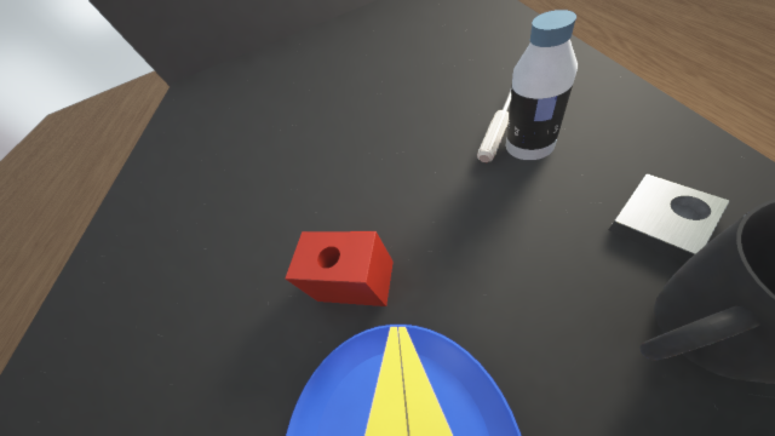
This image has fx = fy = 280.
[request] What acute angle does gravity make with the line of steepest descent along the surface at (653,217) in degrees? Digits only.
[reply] 90
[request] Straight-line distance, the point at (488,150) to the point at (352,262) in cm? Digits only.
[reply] 19
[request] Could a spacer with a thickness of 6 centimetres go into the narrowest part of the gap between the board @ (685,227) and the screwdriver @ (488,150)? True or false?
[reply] true
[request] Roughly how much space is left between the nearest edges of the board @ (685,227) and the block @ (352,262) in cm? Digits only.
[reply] 19
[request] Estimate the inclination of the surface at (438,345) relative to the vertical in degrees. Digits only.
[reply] 55
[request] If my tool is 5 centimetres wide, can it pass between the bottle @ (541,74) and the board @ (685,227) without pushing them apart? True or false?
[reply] true
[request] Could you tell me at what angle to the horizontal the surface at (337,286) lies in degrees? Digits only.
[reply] 89
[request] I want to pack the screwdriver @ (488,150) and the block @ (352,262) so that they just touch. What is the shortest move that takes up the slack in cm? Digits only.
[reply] 15
